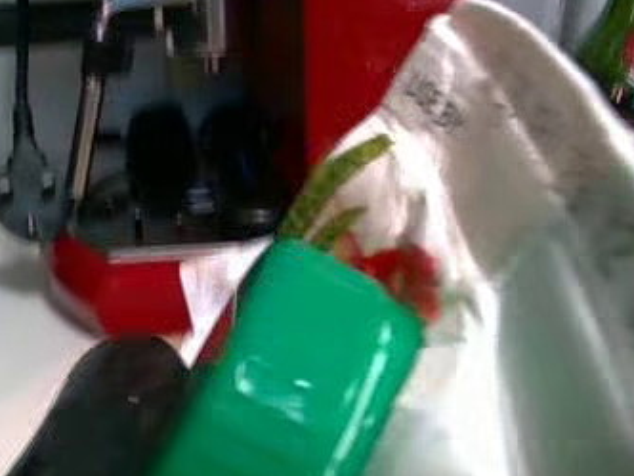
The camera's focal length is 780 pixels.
Query: Estimate the real-world distance between the green cap at (279, 411) and pixel (581, 457).
Result: 37 millimeters.
Query: Could you check which is nearer to the camera, pixel (79, 293) or pixel (155, 352)?
Result: Pixel (155, 352).
Query: Estimate how far from the lens the green cap at (279, 411) is.
Result: 64 millimeters.
Query: Work out how much farther pixel (163, 216) lies from the camera than pixel (581, 457) does.
Result: 329 millimeters.
